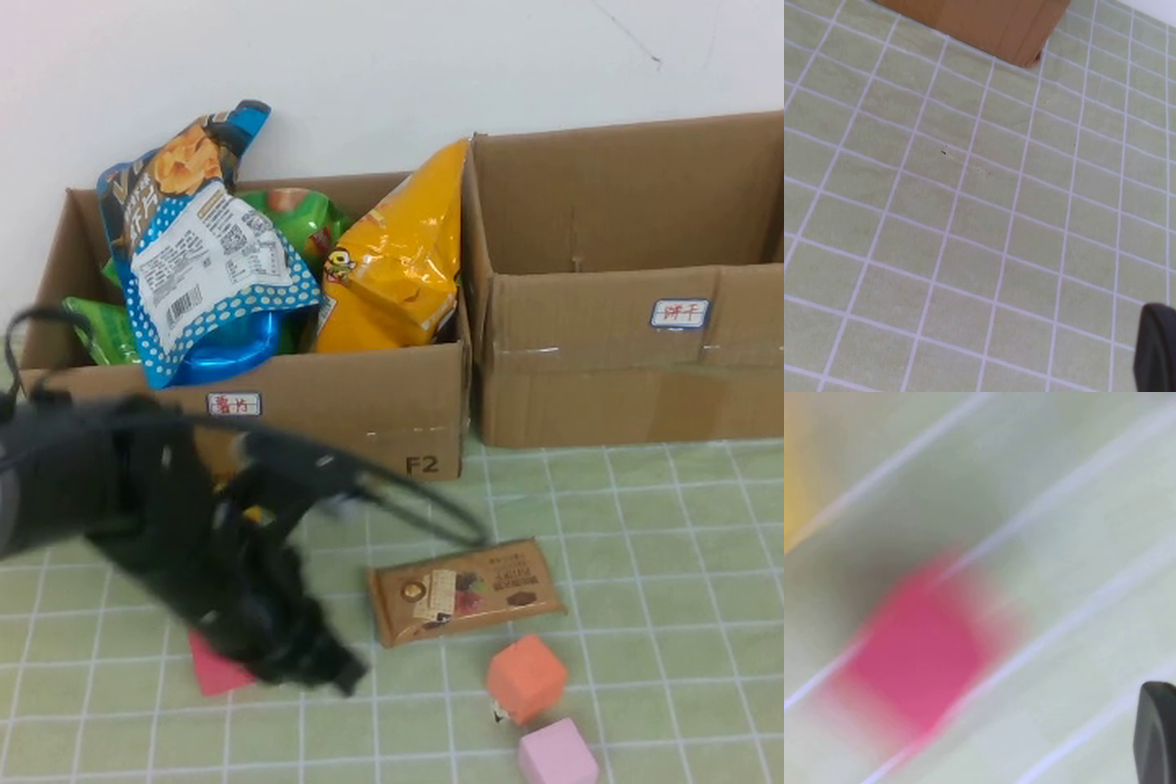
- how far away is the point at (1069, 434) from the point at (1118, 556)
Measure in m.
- about 0.053m
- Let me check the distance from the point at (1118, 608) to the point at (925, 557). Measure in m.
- about 0.083m
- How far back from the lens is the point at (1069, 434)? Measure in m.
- about 0.193m
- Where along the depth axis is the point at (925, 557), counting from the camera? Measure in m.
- about 0.191m
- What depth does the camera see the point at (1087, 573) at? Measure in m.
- about 0.203m
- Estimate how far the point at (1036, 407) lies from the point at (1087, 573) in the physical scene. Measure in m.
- about 0.068m
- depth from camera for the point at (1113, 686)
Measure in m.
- about 0.209m
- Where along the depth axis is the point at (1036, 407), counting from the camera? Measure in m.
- about 0.189m
